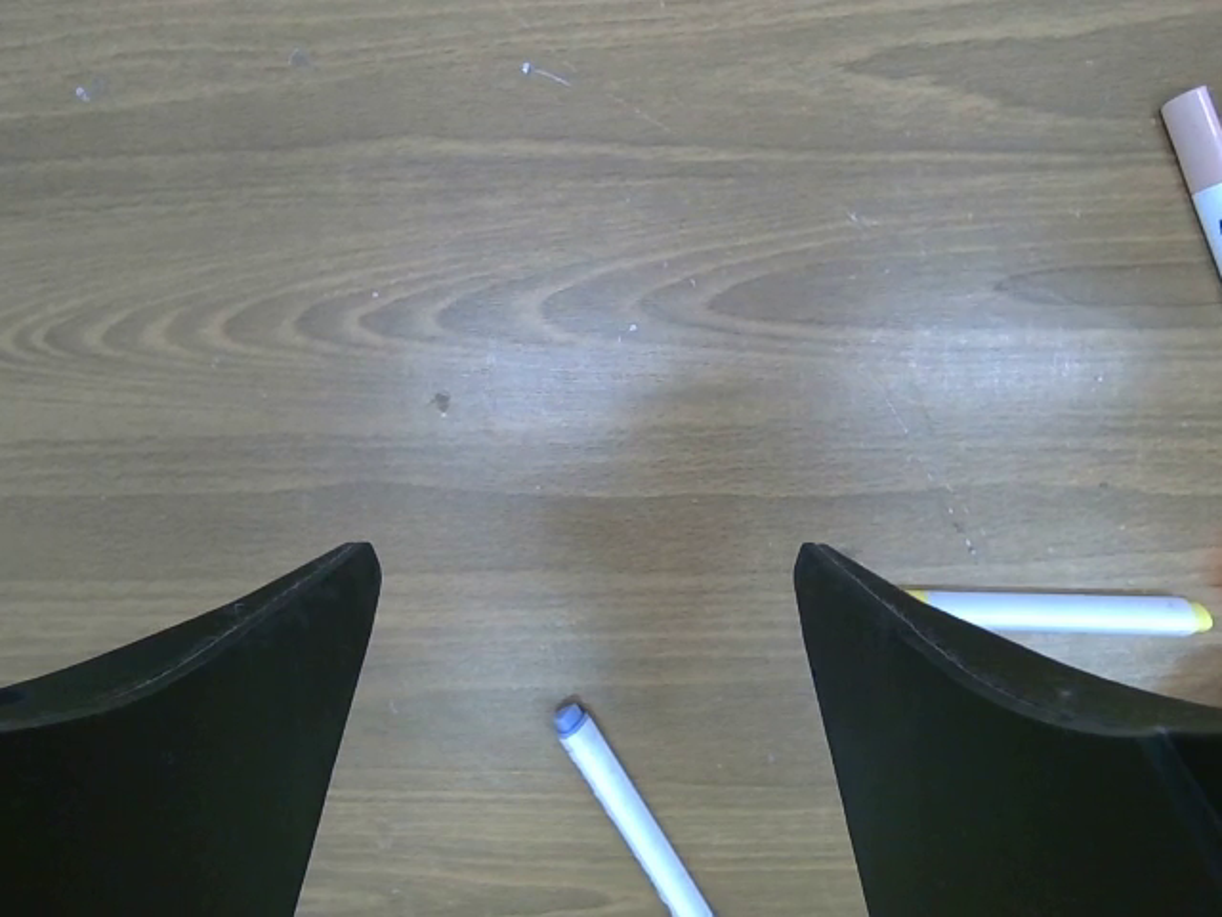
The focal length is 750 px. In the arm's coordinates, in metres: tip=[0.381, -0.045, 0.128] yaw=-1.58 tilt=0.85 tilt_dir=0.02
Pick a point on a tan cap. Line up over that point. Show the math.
Tan cap: pixel (1190, 115)
Spot straight below the gripper: (610, 512)
Error right in the picture ≈ 0.185 m
Error up in the picture ≈ 0.127 m
Picture right, in the arm's axes = (cos(yaw), sin(yaw)) = (cos(-1.58), sin(-1.58)) = (-0.009, -1.000)
Picture up, in the arm's axes = (-sin(yaw), cos(yaw)) = (1.000, -0.009)
Move = error right * picture right + error up * picture up = 0.185 * (-0.009, -1.000) + 0.127 * (1.000, -0.009) = (0.125, -0.186) m
Target = tip + move = (0.381, -0.045) + (0.125, -0.186) = (0.506, -0.231) m
Length of the move = sqrt(0.125^2 + (-0.186)^2) = 0.224 m
Already lined up (within 0.02 m)? 0.224 >= 0.02, so no
